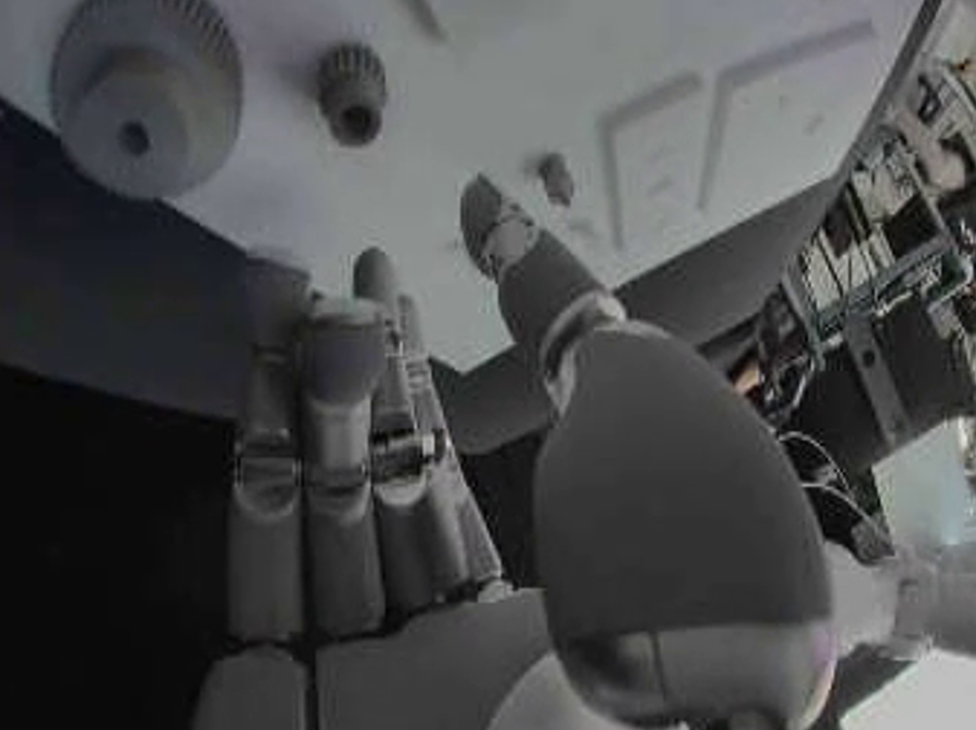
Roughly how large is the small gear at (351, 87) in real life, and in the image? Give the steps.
Actual size ≈ 2.6 cm
Endpoints: (351, 44), (351, 146)
Size in pixels = 146 - 44 = 102 px
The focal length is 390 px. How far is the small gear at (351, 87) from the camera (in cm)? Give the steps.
Distance from the camera = focal length * actual size / size in pixels = 390 * 2.6 / 102 = 9.9 cm
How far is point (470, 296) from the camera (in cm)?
25.2
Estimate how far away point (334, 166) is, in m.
0.13
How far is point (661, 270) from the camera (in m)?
0.34
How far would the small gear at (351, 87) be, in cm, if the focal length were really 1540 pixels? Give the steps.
Distance from the camera = focal length * actual size / size in pixels = 1540 * 2.6 / 102 = 39.3 cm
